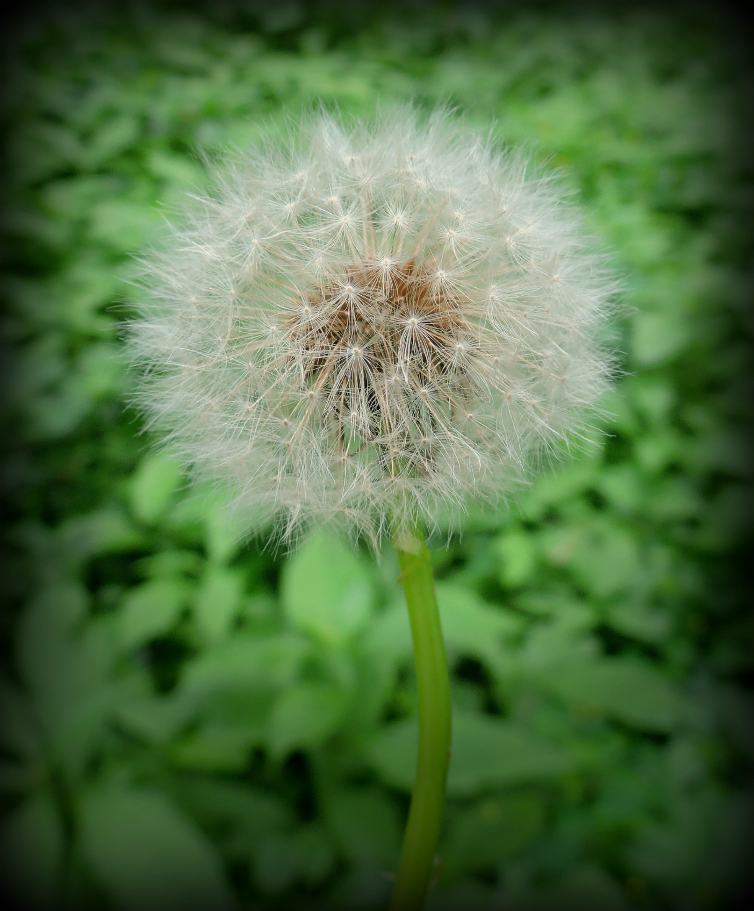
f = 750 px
1. How far does the blurred green leaf @ (620,692) lie from the point of view of this shot?
~165 mm
2. how far away is the leaf @ (470,755) from the camera in this shot
~152 mm
